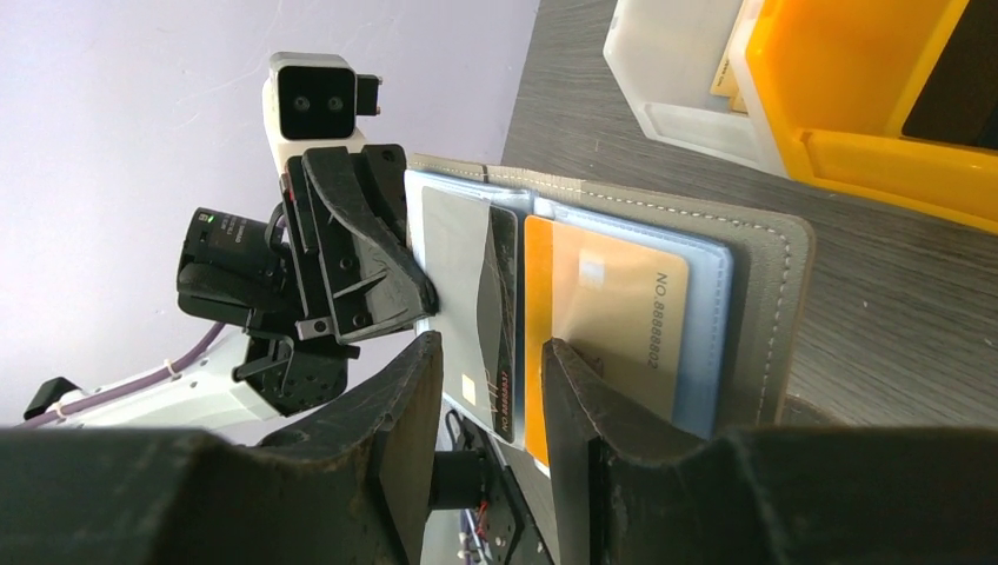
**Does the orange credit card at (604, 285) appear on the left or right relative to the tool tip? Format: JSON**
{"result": "right"}

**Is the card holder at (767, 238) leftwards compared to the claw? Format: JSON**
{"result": false}

